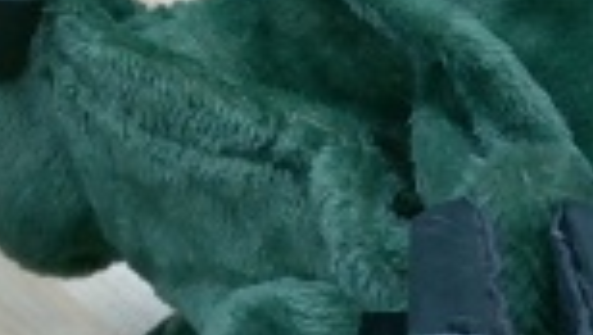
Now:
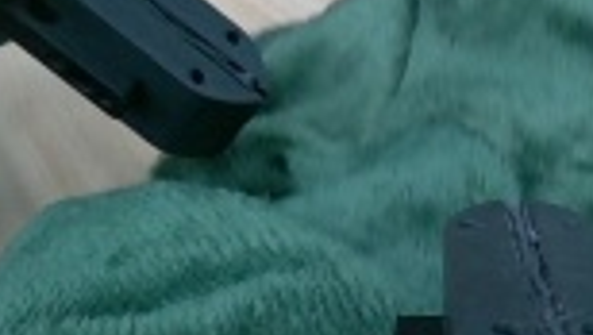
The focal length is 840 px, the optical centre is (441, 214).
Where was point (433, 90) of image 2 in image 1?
moved
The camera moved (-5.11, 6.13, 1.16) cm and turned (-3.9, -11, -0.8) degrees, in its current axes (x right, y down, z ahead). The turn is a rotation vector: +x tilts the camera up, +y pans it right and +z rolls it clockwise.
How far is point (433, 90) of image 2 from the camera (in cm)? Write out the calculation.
Same point in image 1: it moved, so can't triangulate
Depth ≈ 16.0 cm
